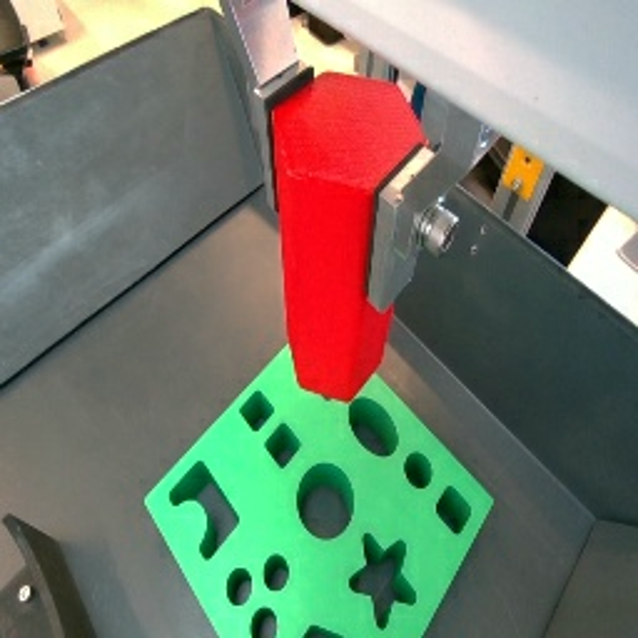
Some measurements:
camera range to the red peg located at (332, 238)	0.12 meters
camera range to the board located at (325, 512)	0.39 meters
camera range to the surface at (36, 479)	0.41 meters
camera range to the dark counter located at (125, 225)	0.51 meters
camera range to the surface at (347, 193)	0.11 meters
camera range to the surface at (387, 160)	0.12 meters
